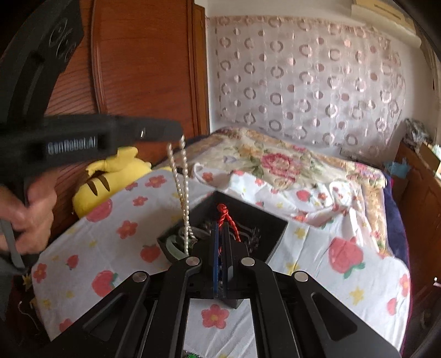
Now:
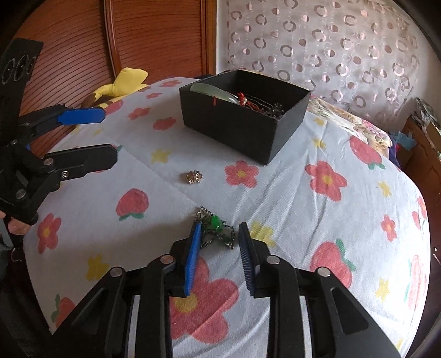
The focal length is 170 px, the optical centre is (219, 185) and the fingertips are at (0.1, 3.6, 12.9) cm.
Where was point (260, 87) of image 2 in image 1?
[237, 214]
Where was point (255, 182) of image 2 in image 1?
[225, 324]
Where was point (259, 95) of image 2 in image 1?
[239, 219]
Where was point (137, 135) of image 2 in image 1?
[128, 262]
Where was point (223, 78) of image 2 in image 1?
[203, 207]
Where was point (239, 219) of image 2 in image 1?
[210, 353]
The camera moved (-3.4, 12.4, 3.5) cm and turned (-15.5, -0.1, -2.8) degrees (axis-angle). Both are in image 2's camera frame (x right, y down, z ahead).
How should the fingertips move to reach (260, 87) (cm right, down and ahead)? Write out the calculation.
In image 1: (237, 214)
Lens distortion: too large to triangulate
Depth ≈ 22.7 cm
Right of the camera ≈ 6.2 cm
Down from the camera ≈ -15.3 cm
From the fingertips = (right, down, depth) - fingertips = (6.2, -15.3, 22.7) - (0.1, 3.6, 12.9) = (6.1, -18.9, 9.8) cm
Between the fingers? no
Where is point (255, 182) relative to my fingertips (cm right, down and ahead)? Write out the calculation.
In image 1: (225, 324)
Lens distortion: too large to triangulate
Depth ≈ 15.9 cm
Right of the camera = (x - centre x) · depth / focal length = (255 - 219) · 15.9 / 170 = 3.4 cm
Down from the camera = (y - centre y) · depth / focal length = (182 - 185) · 15.9 / 170 = -0.3 cm
From the fingertips = (right, down, depth) - fingertips = (3.4, -0.3, 15.9) - (0.1, 3.6, 12.9) = (3.3, -3.9, 3.0) cm
Between the fingers? no
